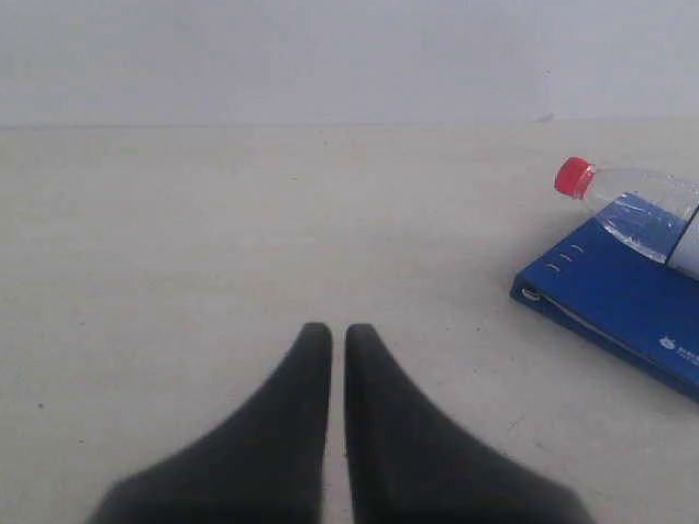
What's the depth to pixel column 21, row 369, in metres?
Roughly 0.344 metres
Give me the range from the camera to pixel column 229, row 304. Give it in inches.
Roughly 15.6 inches
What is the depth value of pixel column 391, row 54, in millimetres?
Roughly 613 millimetres
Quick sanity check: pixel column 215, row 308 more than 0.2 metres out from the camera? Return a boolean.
True
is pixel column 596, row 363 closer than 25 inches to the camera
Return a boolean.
True
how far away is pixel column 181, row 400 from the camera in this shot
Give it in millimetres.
Roughly 328 millimetres
